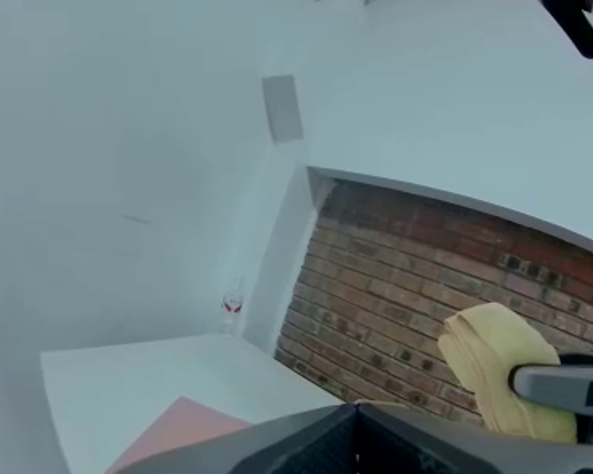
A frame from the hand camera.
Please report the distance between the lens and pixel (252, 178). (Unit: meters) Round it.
0.91
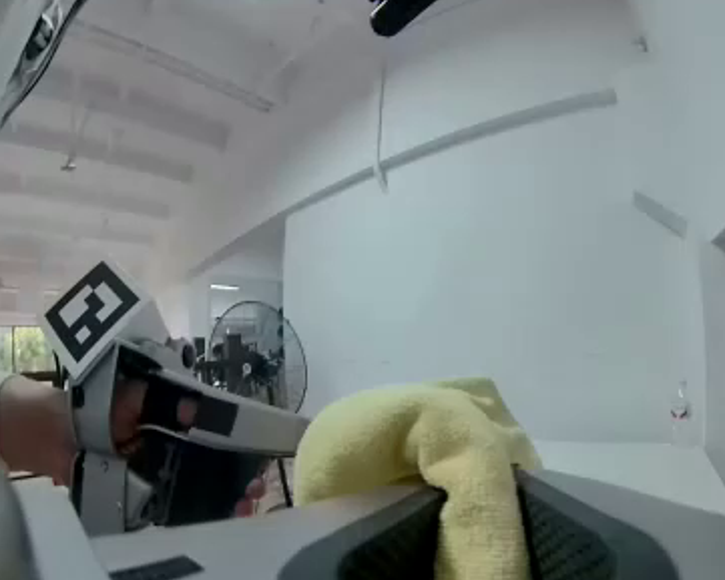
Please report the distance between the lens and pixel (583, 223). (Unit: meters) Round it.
0.94
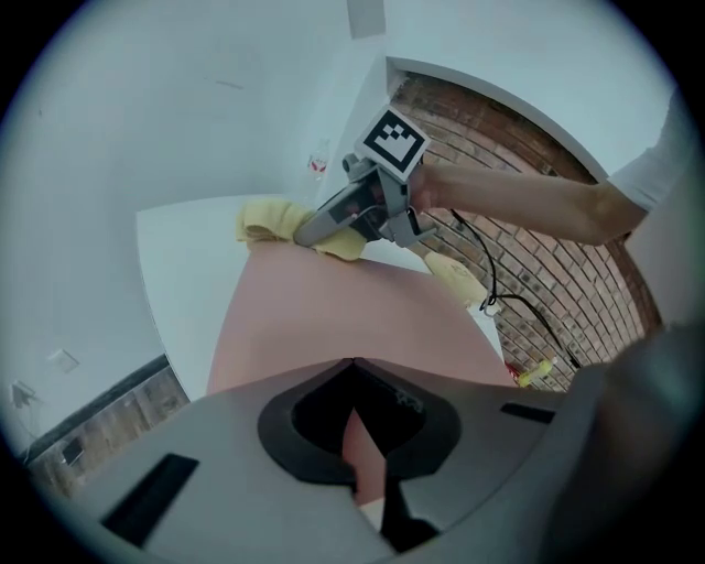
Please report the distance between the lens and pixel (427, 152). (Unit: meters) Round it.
0.54
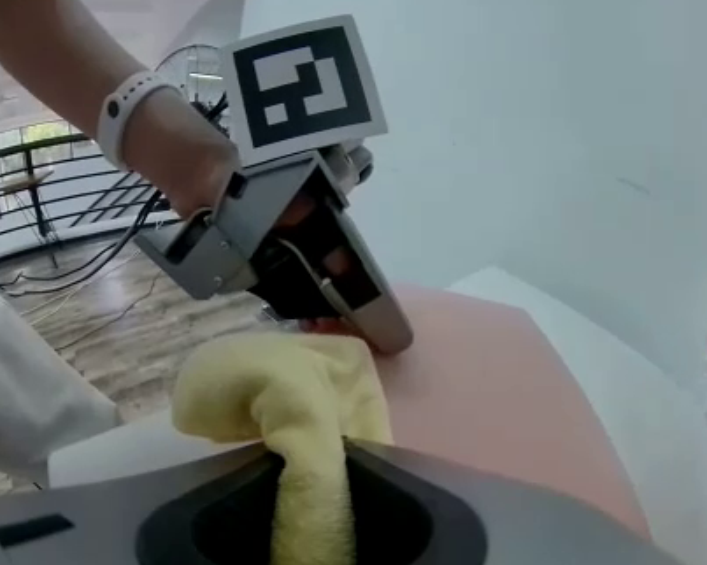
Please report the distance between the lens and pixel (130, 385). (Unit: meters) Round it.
0.85
